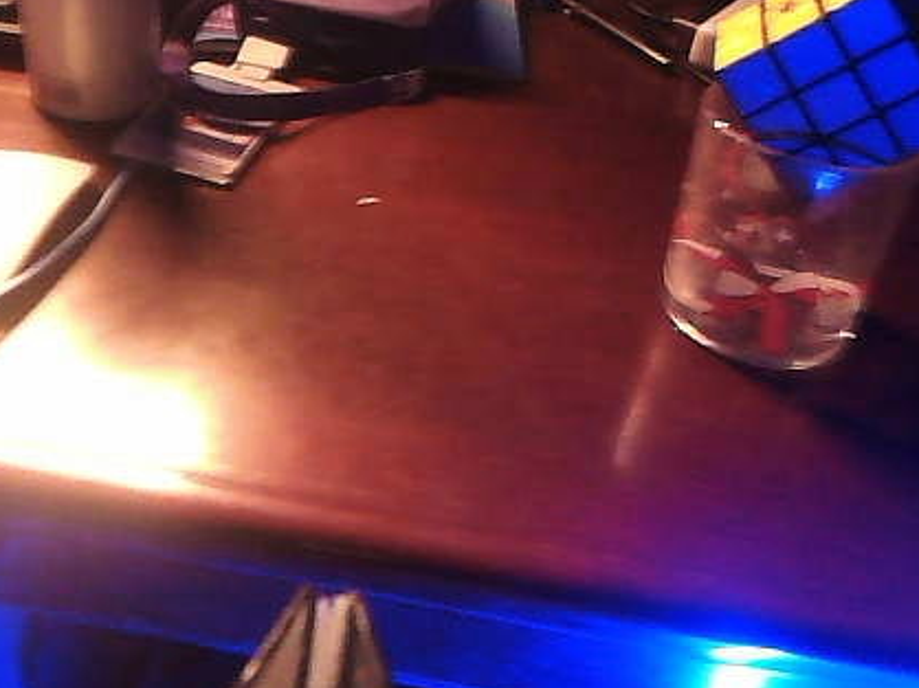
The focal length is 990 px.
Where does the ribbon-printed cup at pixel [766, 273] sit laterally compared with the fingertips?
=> About 12.7 cm to the right.
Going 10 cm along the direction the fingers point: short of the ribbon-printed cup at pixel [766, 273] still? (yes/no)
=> Yes.
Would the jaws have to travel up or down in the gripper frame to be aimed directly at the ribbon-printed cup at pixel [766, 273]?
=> Shift down.
